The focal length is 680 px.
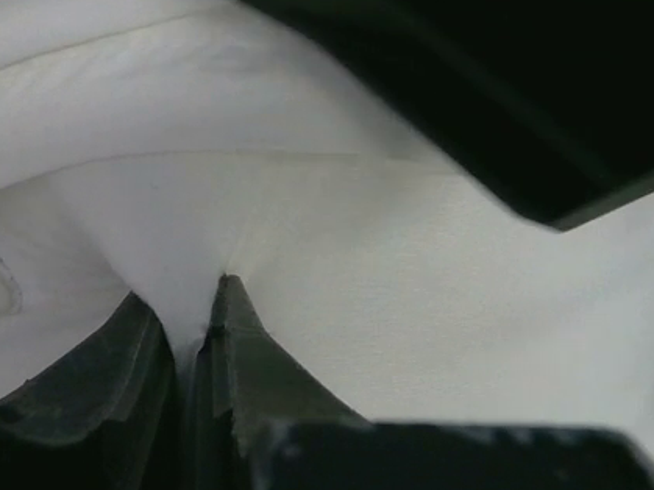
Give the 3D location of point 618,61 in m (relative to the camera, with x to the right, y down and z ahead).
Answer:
(0.034, -0.022, 0.084)

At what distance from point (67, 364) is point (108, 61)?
71 millimetres

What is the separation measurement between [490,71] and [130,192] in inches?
3.05

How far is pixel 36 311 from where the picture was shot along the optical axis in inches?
5.75

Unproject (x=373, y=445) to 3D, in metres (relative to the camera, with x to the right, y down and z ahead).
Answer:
(0.002, 0.010, 0.034)

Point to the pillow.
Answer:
(436, 264)

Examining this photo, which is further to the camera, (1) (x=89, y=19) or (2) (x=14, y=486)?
(1) (x=89, y=19)

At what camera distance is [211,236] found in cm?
14.8

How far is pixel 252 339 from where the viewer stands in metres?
0.102

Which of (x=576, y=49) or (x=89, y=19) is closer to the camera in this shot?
(x=576, y=49)

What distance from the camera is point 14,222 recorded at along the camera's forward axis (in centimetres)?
14.2

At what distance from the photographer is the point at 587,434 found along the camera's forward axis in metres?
0.036

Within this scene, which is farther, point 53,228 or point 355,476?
point 53,228

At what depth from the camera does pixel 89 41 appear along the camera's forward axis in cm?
13.5

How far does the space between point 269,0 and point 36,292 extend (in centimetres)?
8.3

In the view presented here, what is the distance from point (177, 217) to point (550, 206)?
0.243ft

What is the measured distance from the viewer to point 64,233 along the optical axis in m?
0.141

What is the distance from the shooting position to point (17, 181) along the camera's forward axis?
13.9 centimetres
